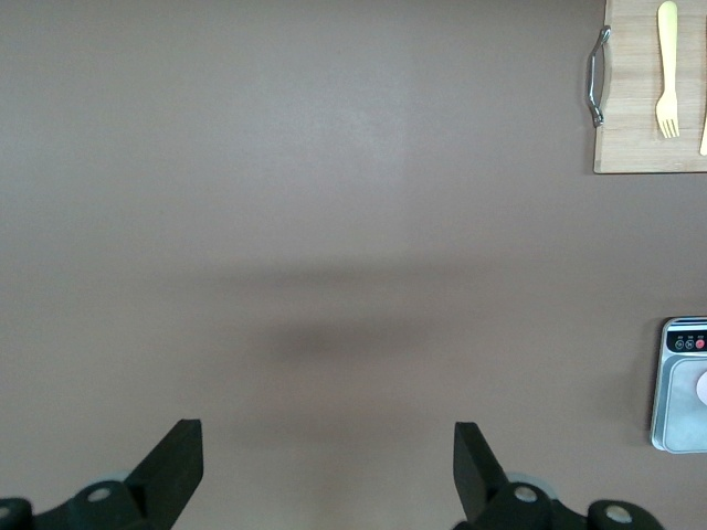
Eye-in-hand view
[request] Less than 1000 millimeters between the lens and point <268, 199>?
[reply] yes
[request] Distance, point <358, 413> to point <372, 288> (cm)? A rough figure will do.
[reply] 19 centimeters
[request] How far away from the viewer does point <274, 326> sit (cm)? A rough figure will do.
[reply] 59 centimeters
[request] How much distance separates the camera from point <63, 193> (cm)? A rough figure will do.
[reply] 55 centimeters
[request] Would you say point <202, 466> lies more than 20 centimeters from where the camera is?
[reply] no
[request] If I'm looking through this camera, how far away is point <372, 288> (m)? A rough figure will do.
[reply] 0.58 meters
